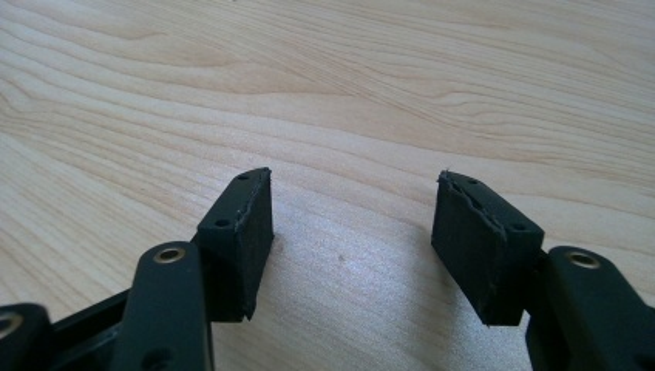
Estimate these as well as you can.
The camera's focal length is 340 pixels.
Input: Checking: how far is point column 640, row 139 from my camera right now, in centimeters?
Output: 14
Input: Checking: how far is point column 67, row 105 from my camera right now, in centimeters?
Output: 14
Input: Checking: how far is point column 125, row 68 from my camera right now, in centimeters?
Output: 16
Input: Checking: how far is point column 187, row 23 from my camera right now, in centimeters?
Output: 18
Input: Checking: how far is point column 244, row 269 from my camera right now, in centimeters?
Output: 7
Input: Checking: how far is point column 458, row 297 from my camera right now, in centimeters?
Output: 10
